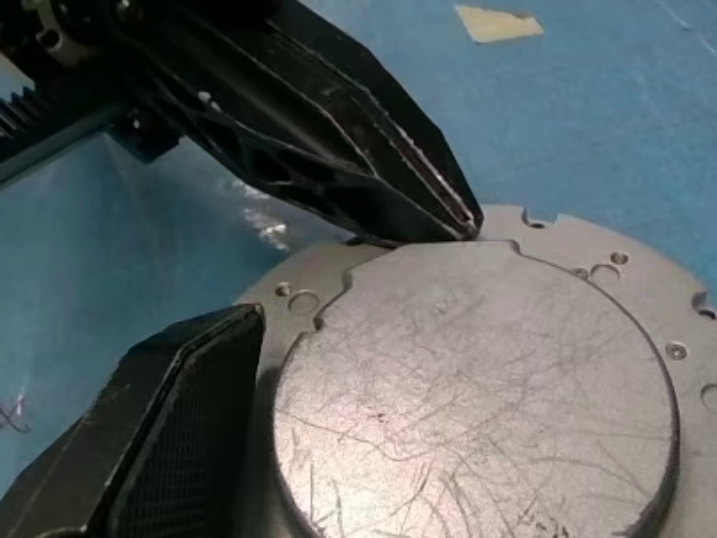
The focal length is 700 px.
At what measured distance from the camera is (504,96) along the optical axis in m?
0.209

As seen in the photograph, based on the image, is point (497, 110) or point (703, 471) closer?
point (703, 471)

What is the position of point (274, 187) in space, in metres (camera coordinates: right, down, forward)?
(-0.015, -0.015, 0.127)

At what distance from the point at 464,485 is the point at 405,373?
0.056ft

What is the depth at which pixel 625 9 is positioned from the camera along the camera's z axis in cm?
23.2

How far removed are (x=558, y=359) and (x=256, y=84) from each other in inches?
2.70

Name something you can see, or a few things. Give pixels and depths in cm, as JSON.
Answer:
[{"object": "lid", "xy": [476, 425], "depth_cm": 8.5}, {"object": "small tape scrap", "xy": [497, 23], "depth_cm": 23.6}]

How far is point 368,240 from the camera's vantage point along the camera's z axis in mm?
122

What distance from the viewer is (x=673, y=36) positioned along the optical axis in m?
0.219

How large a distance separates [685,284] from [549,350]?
0.029 metres

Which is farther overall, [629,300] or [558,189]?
[558,189]

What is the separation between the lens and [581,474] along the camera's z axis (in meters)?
0.079

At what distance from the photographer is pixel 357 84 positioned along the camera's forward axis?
4.75 inches

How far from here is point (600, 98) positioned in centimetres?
20.2

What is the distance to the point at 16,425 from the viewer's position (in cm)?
16.0

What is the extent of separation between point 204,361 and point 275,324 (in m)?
0.025

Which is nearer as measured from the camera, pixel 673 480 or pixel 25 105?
pixel 673 480

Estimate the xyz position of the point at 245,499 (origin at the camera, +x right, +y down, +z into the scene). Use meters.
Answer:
(-0.014, 0.028, 0.088)
